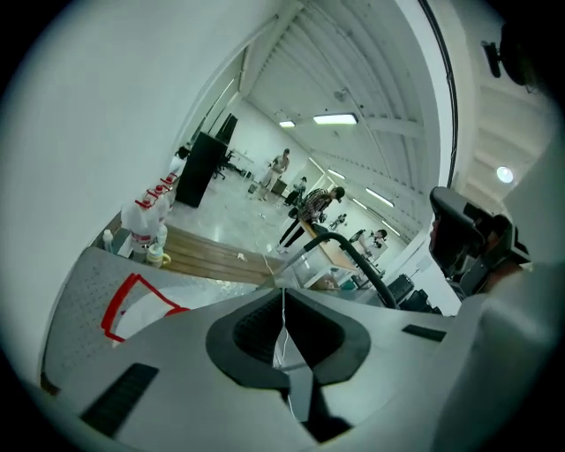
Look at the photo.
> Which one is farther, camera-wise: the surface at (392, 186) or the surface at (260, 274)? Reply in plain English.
The surface at (392, 186) is the more distant one.
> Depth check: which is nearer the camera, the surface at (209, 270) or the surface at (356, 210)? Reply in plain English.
The surface at (209, 270) sits closer.
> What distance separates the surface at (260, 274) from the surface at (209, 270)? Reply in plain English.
0.61 metres or so.
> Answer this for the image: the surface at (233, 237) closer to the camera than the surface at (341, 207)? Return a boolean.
true
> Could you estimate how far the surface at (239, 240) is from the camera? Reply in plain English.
It's 1.95 metres away.
